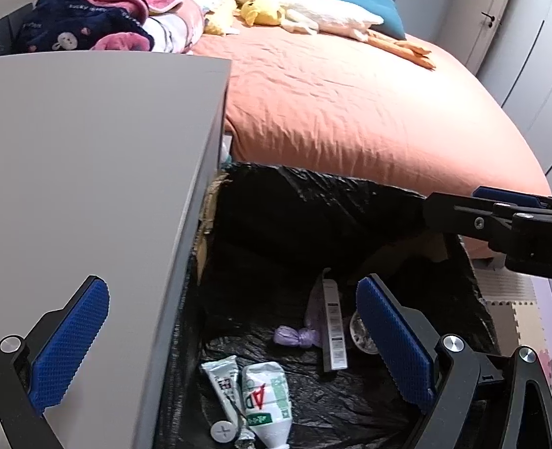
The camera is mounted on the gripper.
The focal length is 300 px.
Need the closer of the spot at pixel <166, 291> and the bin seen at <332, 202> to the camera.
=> the spot at pixel <166, 291>
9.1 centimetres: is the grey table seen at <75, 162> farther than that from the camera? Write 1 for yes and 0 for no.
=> 1
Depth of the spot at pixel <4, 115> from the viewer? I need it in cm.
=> approx. 20.8 centimetres
